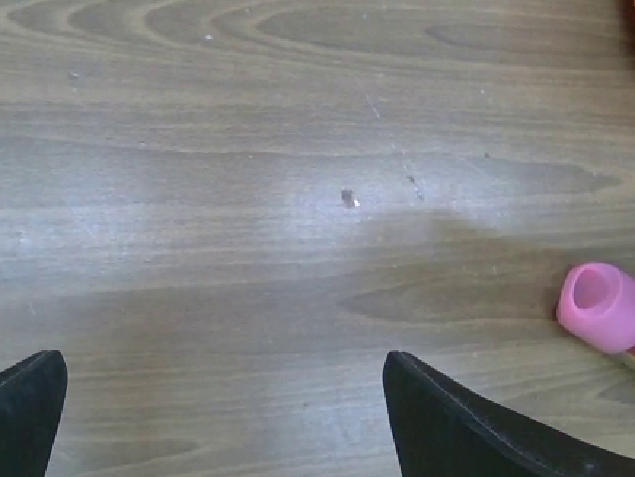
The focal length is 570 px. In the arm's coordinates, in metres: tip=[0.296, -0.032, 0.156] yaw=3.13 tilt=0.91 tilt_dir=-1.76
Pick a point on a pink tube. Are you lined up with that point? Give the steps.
Pink tube: at (608, 308)
Spot straight below the gripper: (170, 333)
Error right in the picture ≈ 0.227 m
Error up in the picture ≈ 0.013 m
Picture right, in the arm's axes = (cos(yaw), sin(yaw)) = (cos(3.13), sin(3.13)) = (-1.000, 0.012)
Picture up, in the arm's axes = (-sin(yaw), cos(yaw)) = (-0.012, -1.000)
Move = error right × picture right + error up × picture up = 0.227 × (-1.000, 0.012) + 0.013 × (-0.012, -1.000) = (-0.227, -0.010) m
Target = tip + move = (0.296, -0.032) + (-0.227, -0.010) = (0.069, -0.042) m
Length of the move = √((-0.227)² + (-0.010)²) = 0.227 m
Lined up (within 0.02 m)? 0.227 ≥ 0.02, so no
